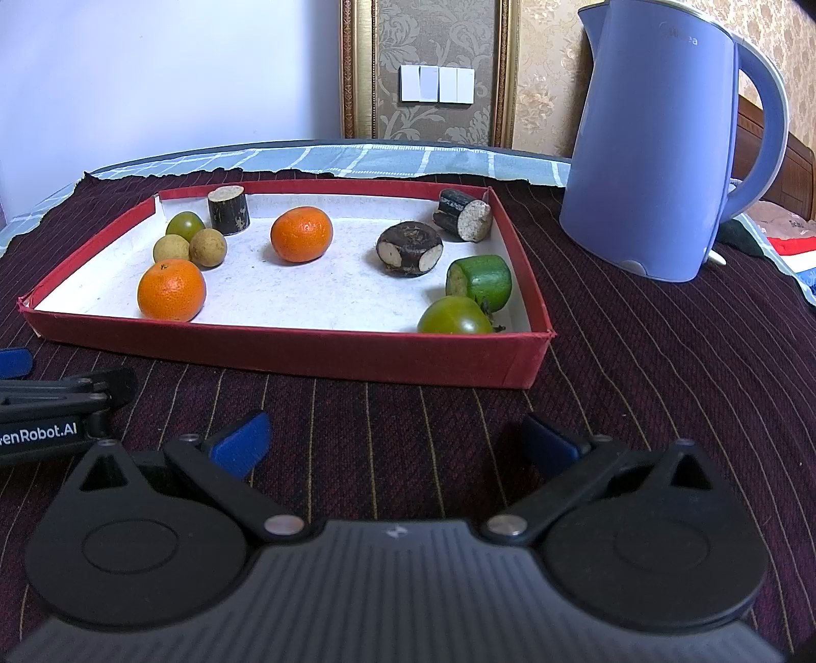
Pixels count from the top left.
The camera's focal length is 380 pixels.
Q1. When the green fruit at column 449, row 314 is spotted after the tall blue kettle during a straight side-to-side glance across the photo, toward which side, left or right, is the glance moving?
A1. Left

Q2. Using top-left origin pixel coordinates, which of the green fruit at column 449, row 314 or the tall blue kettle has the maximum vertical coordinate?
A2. The green fruit

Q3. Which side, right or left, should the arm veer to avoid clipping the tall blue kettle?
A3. Left

